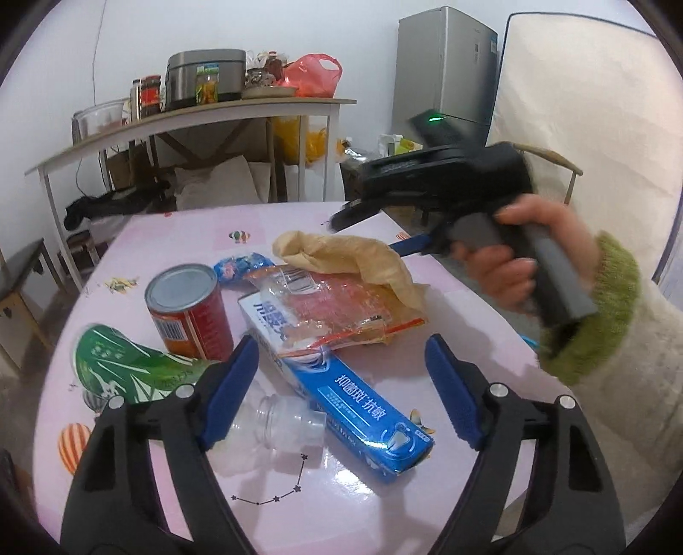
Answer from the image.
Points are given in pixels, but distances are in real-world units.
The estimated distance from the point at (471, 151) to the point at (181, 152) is sixty-nine inches.
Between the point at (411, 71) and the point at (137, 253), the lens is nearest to the point at (137, 253).
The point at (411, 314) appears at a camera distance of ten inches.
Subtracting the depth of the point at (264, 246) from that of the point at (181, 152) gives thirty-five inches.
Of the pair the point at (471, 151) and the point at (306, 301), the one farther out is the point at (306, 301).
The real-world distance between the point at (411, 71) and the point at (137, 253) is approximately eighty-four inches.
